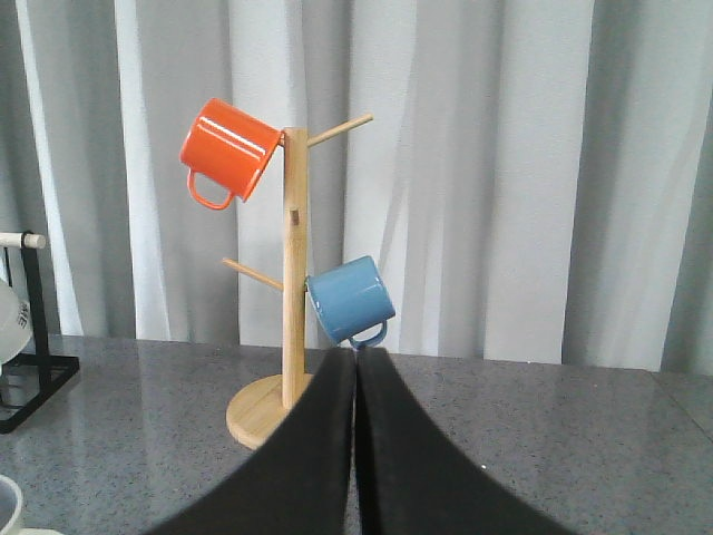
**Question:** What's the range from the camera to point (597, 169)? Report lengths in cm.
**Answer:** About 63.4 cm

**Question:** Depth check: which is nearer the camera, point (588, 295) or point (703, 86)?
**Answer:** Point (703, 86)

**Question:** Tell me how far into the scene point (643, 347) sits, measured from the camera. Report lengths in cm.
**Answer:** About 68.7 cm

**Question:** Any idea how far point (643, 347) is from point (703, 86)? Report lengths in cm.
**Answer:** About 31.0 cm

**Question:** What's the camera depth reading for point (363, 133)? Report lengths in cm.
**Answer:** About 62.2 cm

**Question:** What is the depth value of point (437, 388)? Report lengths in cm.
**Answer:** About 63.1 cm

**Question:** What's the depth of point (504, 91) in this frame? Report lengths in cm.
**Answer:** About 60.6 cm

